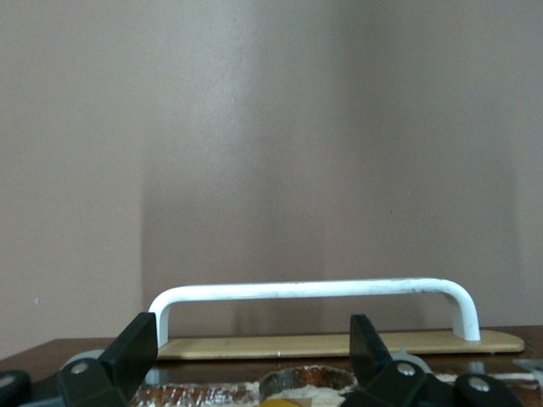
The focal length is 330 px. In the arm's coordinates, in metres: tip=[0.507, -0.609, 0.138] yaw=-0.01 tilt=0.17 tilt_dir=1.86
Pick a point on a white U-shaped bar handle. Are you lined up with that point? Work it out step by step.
White U-shaped bar handle: pixel (464, 311)
Where the gripper would land: (271, 284)
Gap right in the image ≈ 0.123 m
Gap up in the image ≈ -0.001 m
Image right, in the arm's axes = (cos(yaw), sin(yaw)) = (cos(-0.01), sin(-0.01)) = (1.000, -0.010)
Image up, in the arm's axes = (-sin(yaw), cos(yaw)) = (0.010, 1.000)
Move = gap right × image right + gap up × image up = 0.123 × (1.000, -0.010) + (-0.001) × (0.010, 1.000) = (0.123, -0.002) m
Goal = tip + move = (0.507, -0.609) + (0.123, -0.002) = (0.630, -0.611) m
Distance to move = √(0.123² + (-0.002)²) = 0.123 m
Lined up (within 0.02 m)? 0.123 ≥ 0.02, so no
